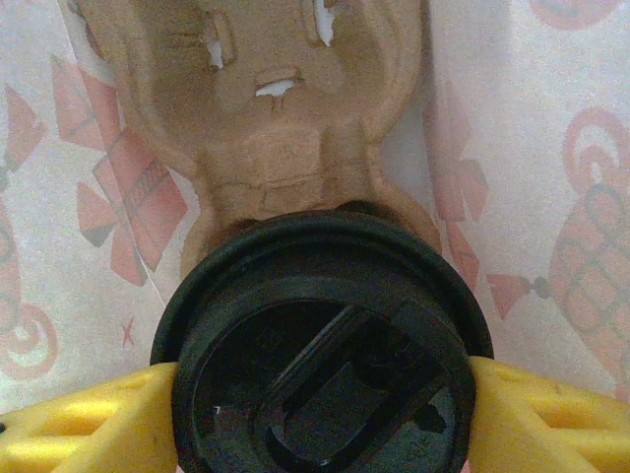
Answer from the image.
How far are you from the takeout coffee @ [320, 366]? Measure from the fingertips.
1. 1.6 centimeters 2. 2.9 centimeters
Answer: 1
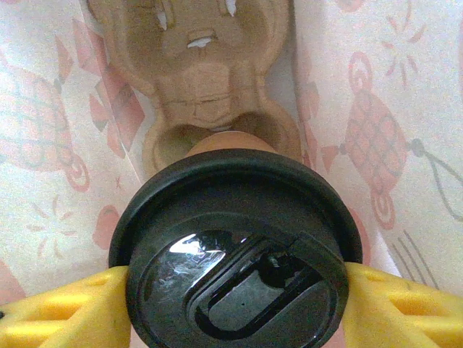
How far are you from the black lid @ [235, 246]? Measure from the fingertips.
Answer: 2.4 centimeters
